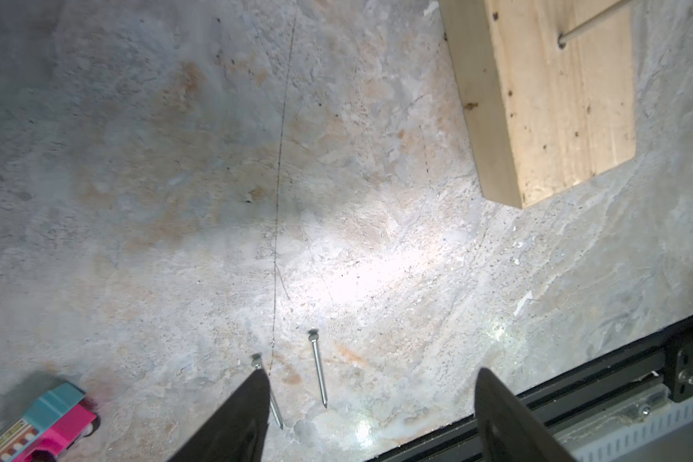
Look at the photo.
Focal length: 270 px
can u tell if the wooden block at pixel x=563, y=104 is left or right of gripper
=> right
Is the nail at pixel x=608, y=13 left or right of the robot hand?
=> right
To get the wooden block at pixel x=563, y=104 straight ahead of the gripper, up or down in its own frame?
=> up
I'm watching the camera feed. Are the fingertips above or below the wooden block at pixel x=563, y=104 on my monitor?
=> below
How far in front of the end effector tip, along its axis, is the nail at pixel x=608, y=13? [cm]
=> approx. 7.2 cm
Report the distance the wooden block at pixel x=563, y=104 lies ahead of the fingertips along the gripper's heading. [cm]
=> approx. 9.0 cm
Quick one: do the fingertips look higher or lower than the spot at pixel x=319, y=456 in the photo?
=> higher
